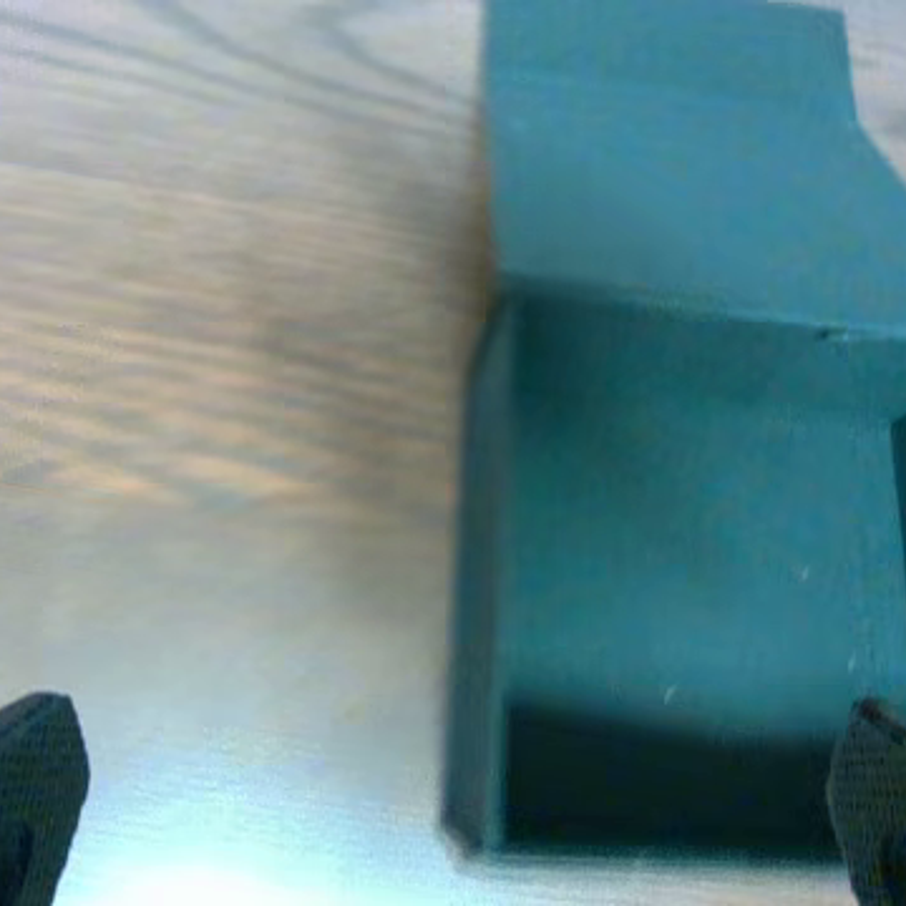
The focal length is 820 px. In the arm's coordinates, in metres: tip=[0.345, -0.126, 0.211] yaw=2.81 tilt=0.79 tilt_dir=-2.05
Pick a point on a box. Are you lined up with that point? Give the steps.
Box: pixel (756, 552)
Spot straight below the gripper: (360, 730)
Gap right in the image: about 0.165 m
Gap up in the image: about 0.074 m
Image right, in the arm's axes = (cos(yaw), sin(yaw)) = (cos(2.81), sin(2.81)) = (-0.946, 0.326)
Image up, in the arm's axes = (-sin(yaw), cos(yaw)) = (-0.326, -0.946)
Move = gap right * image right + gap up * image up = 0.165 * (-0.946, 0.326) + 0.074 * (-0.326, -0.946) = (-0.180, -0.016) m
Goal = tip + move = (0.345, -0.126) + (-0.180, -0.016) = (0.165, -0.142) m
Distance to move = sqrt((-0.180)^2 + (-0.016)^2) = 0.181 m
Lined up (within 0.02 m)? 0.181 >= 0.02, so no
